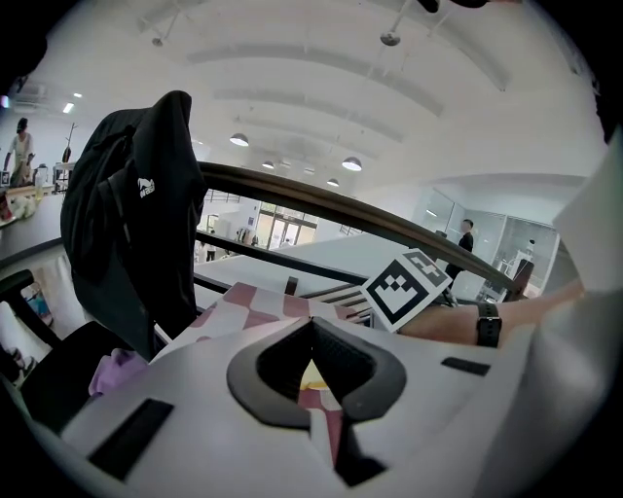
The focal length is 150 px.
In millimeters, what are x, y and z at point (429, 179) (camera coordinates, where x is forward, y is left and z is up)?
(2176, -2225, 1284)

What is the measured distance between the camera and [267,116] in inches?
132.84

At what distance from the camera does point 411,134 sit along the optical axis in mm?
2558

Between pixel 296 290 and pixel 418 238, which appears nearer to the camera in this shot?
pixel 418 238

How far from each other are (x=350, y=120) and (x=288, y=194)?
408.0 cm

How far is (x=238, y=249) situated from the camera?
1.422ft

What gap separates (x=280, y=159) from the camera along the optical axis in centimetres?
545.4

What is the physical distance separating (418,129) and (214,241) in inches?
165.99

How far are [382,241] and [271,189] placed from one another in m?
1.782

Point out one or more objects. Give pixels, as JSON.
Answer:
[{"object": "wristwatch", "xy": [489, 323]}]

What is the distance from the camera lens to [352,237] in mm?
1803

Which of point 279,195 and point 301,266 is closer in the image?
point 279,195

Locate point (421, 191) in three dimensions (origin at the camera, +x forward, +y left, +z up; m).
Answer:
(2.529, -2.276, 1.175)

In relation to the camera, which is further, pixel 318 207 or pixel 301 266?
pixel 301 266

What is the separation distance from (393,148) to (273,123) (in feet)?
11.982

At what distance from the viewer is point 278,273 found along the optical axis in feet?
6.843

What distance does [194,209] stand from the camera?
0.224 m

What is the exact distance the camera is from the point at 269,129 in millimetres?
3970
